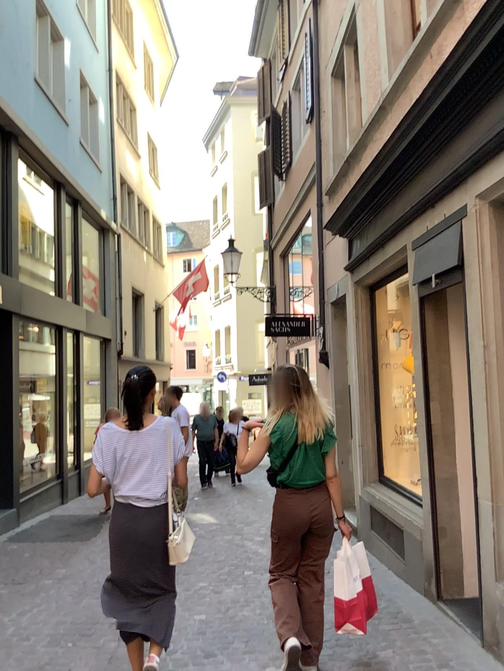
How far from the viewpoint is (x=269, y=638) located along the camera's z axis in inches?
149

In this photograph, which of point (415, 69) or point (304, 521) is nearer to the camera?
point (304, 521)

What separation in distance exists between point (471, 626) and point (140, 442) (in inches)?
94.1

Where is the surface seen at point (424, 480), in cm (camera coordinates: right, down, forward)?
(125, 105, 448)

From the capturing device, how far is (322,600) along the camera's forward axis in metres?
3.36

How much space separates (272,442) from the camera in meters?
3.28

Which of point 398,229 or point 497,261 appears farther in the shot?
point 398,229

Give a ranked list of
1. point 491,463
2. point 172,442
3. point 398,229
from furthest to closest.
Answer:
point 398,229 → point 491,463 → point 172,442

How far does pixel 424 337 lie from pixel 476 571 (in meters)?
1.61

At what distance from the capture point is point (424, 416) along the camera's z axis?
4470 millimetres

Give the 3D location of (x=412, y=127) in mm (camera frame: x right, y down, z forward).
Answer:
(999, -1294, 3879)

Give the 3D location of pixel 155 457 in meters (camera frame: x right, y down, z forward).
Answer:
(-0.48, 0.61, 3.11)

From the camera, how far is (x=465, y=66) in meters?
3.18

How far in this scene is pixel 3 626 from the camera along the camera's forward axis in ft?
13.7

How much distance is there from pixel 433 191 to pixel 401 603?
282 centimetres

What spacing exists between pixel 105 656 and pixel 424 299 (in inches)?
122

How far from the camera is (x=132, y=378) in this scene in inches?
119

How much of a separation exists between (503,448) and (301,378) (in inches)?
44.8

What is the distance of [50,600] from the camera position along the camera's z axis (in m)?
4.67

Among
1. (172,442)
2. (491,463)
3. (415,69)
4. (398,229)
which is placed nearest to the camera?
(172,442)

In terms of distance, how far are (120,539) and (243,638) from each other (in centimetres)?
126

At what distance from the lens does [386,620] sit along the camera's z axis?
401 cm
